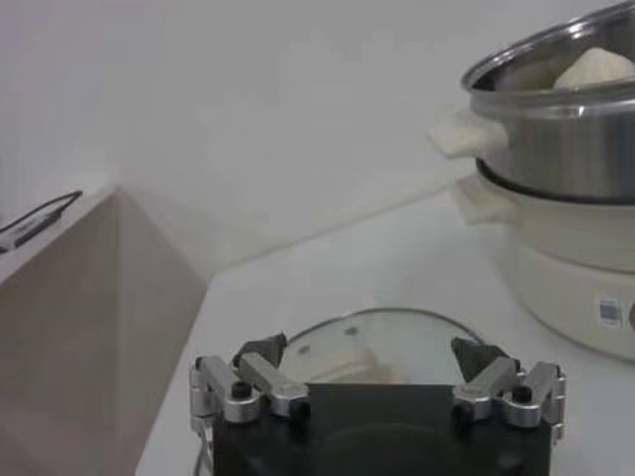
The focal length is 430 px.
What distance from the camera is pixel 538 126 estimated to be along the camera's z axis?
0.833 ft

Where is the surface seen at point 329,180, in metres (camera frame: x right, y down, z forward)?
(0.020, -0.093, 0.691)

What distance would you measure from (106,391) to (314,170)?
0.619 metres

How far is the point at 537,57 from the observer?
1.306 ft

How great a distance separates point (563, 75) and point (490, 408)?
1.225ft

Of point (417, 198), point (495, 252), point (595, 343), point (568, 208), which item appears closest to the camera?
point (568, 208)

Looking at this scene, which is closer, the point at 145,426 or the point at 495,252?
the point at 495,252

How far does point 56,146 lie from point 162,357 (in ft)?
1.373

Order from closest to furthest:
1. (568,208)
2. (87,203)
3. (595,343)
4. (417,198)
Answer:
(568,208)
(595,343)
(87,203)
(417,198)

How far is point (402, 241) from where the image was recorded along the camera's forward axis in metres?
0.599

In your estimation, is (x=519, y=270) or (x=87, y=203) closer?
(x=519, y=270)

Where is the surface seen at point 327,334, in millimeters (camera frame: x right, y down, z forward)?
(12, 105, 467)

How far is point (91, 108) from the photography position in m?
0.651

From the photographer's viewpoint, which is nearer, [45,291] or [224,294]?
[224,294]

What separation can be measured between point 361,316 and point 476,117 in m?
0.255

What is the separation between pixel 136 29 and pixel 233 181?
24.5cm

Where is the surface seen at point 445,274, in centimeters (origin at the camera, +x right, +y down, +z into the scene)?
(15.3, 4.4, 49.7)

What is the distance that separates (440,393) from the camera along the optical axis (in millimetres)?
154

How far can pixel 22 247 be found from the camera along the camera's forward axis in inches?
19.29

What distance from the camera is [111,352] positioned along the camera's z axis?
83.9 centimetres

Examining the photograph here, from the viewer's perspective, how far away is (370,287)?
0.534m

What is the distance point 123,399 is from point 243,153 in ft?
1.893

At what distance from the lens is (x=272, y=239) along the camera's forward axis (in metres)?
0.739
